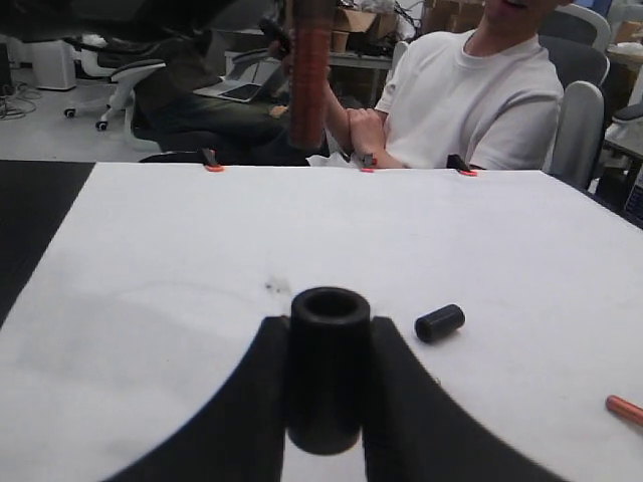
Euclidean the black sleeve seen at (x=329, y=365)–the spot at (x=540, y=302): 329 mm
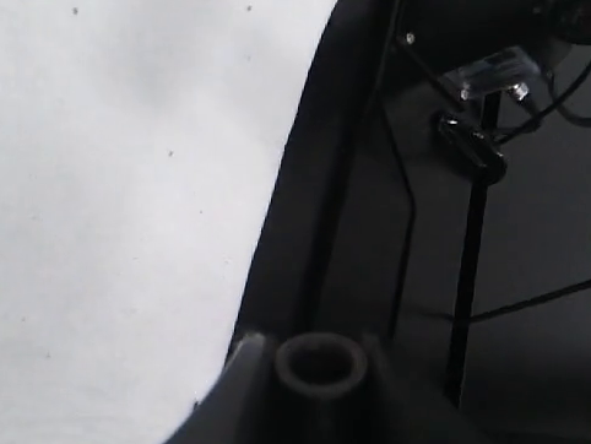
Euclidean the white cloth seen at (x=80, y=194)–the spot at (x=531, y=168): 376 mm
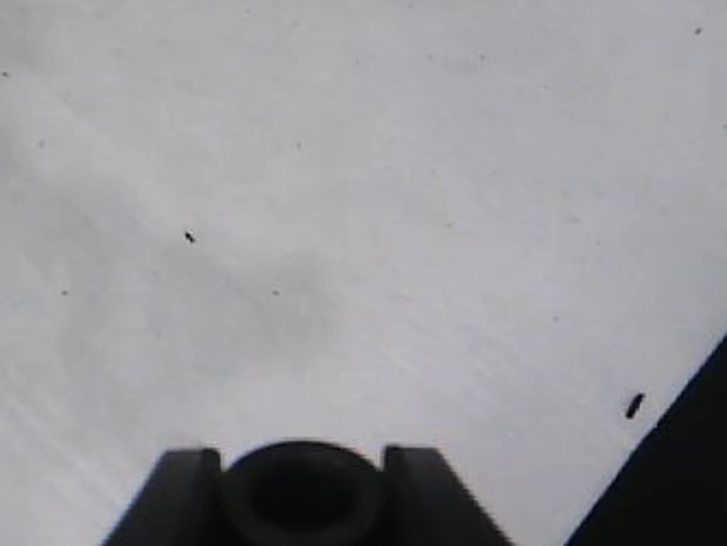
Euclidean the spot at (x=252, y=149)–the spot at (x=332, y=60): 39 mm
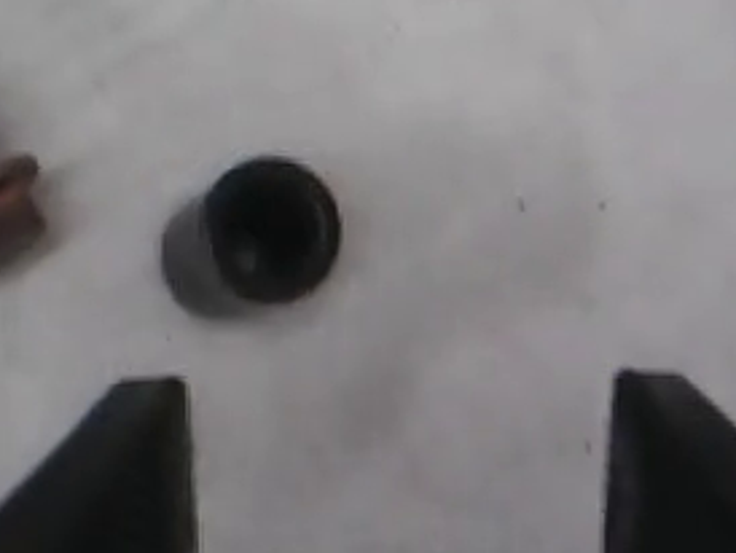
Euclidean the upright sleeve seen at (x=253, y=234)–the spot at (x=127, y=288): 23 mm
